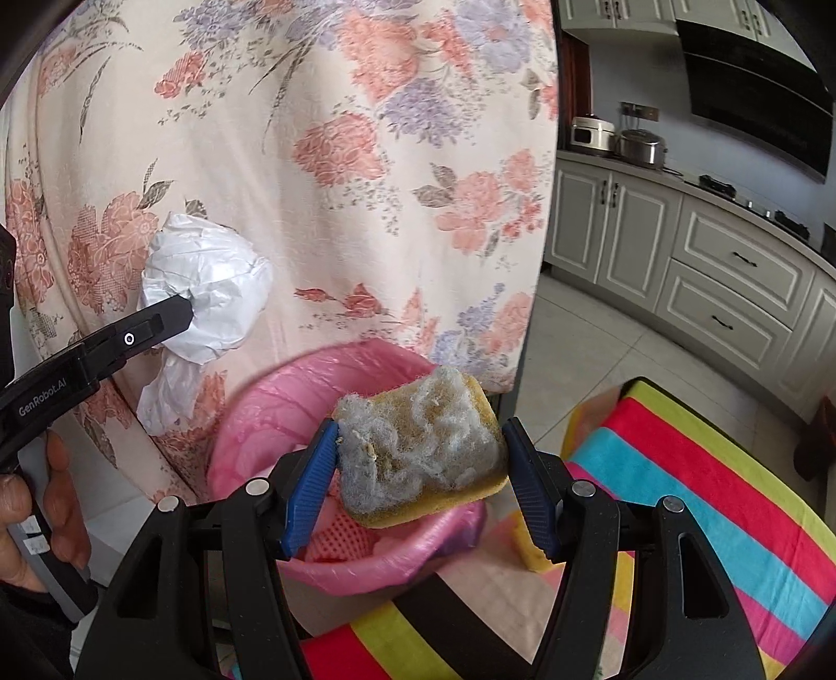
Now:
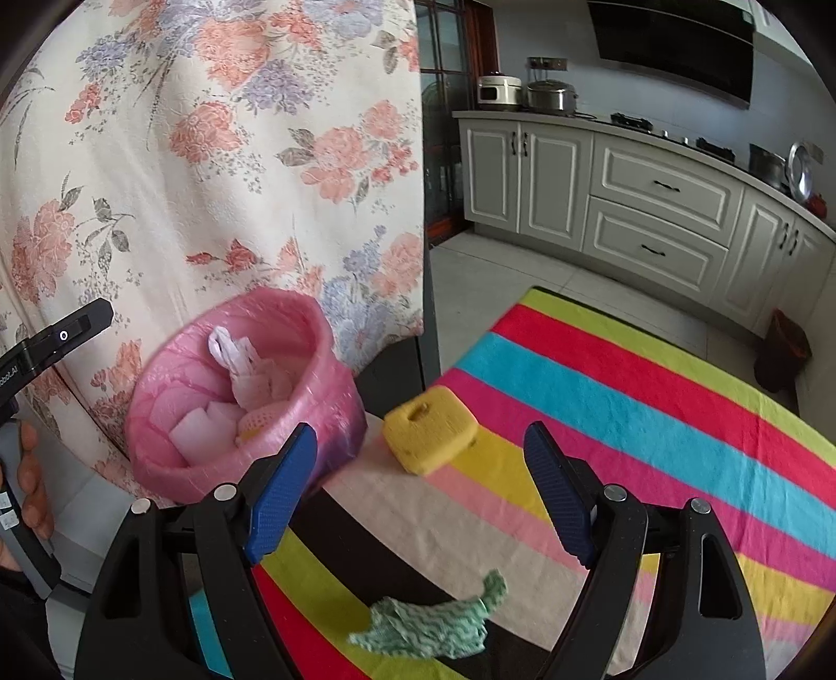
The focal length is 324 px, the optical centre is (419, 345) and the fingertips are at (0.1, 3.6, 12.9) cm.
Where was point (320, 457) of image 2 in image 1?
[436, 539]
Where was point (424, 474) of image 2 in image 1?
[542, 571]
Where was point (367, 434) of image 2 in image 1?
[486, 524]
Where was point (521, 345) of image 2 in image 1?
[631, 444]
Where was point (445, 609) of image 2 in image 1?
out of view
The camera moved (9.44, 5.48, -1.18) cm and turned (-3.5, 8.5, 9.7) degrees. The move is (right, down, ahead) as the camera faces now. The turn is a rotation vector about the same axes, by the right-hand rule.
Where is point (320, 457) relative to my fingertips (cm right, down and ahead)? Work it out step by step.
Same point in image 1: (436, 539)
Lens distortion: too large to triangulate
Estimated depth: about 25.8 cm
Right of the camera: about -8.5 cm
Down from the camera: about 9.6 cm
Offset = (right, down, depth) - fingertips = (-8.5, 9.6, 25.8) - (0.1, 3.6, 12.9) = (-8.6, 6.0, 12.9) cm
Between the fingers? no
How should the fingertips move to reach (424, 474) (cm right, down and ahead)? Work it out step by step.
Same point in image 1: (542, 571)
Lens distortion: too large to triangulate
Estimated depth: about 23.9 cm
Right of the camera: about 0.4 cm
Down from the camera: about 10.0 cm
Offset = (right, down, depth) - fingertips = (0.4, 10.0, 23.9) - (0.1, 3.6, 12.9) = (0.3, 6.4, 11.0) cm
Between the fingers? no
